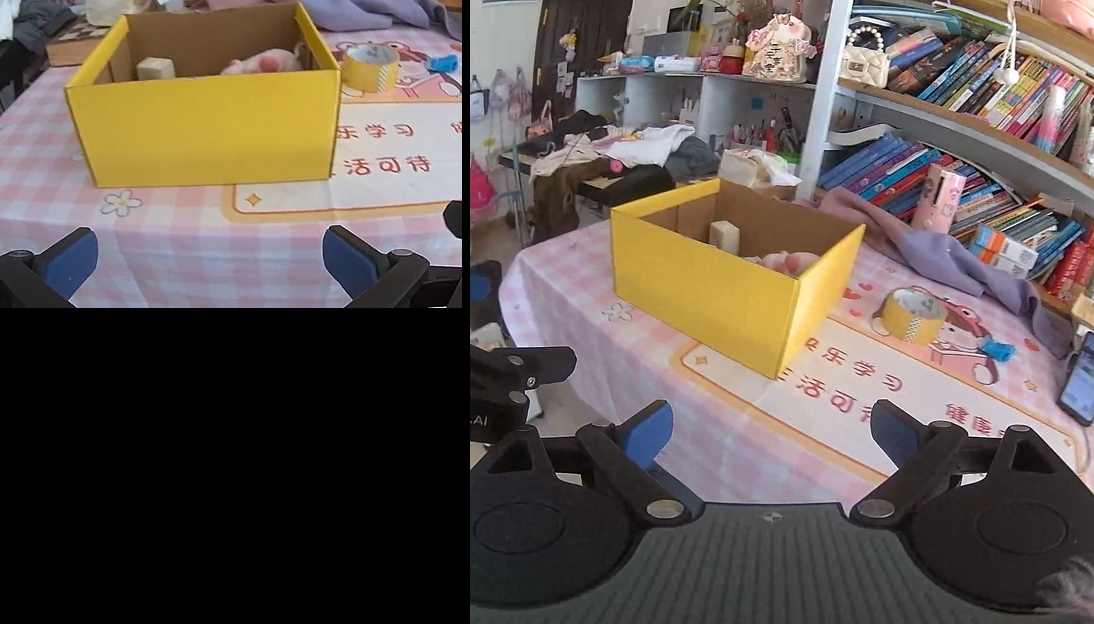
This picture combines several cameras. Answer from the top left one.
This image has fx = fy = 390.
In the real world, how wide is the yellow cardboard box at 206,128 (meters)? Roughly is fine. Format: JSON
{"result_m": 0.24}
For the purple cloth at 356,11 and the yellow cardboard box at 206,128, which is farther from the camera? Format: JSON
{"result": "purple cloth"}
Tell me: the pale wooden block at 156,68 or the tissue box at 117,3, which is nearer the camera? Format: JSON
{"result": "pale wooden block"}
